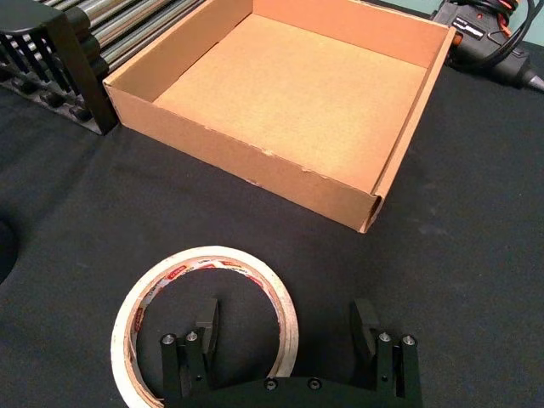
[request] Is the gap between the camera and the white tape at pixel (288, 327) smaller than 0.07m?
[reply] no
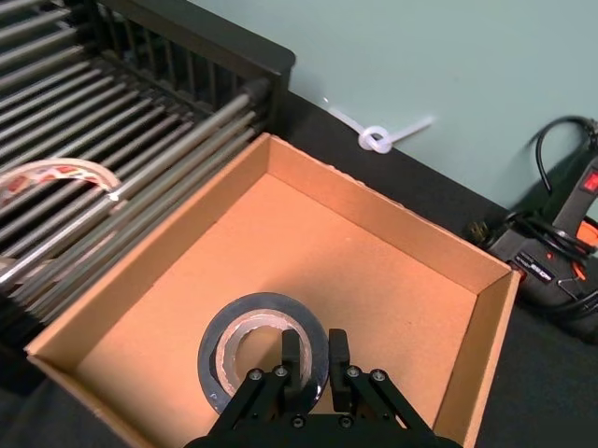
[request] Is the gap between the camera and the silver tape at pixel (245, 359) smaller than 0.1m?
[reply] no
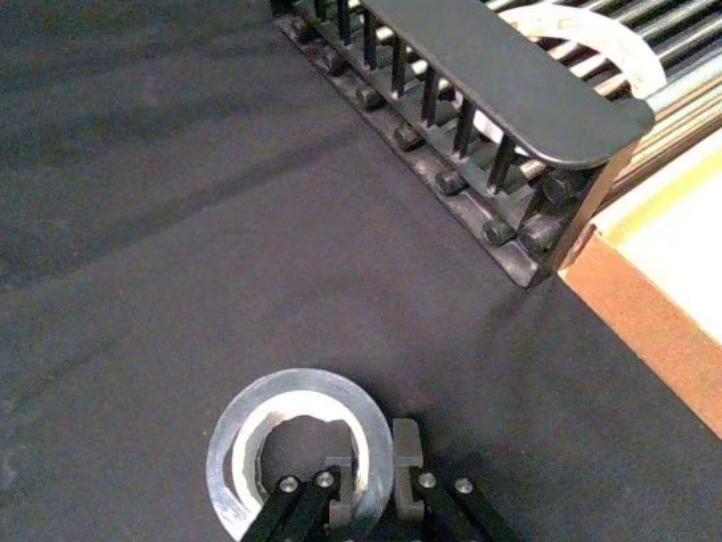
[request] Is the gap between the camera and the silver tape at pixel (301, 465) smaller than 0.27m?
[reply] yes
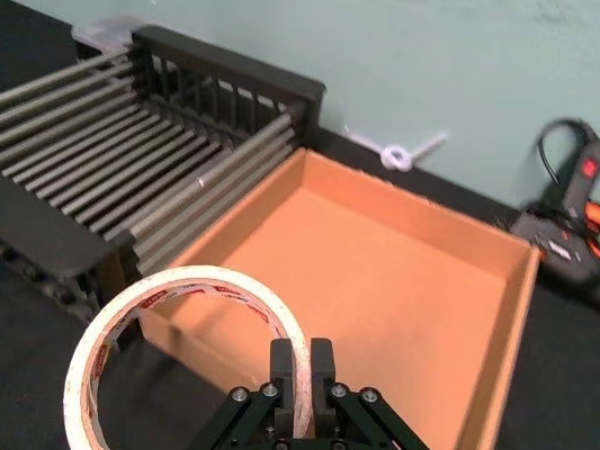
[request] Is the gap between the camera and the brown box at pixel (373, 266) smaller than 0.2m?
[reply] no
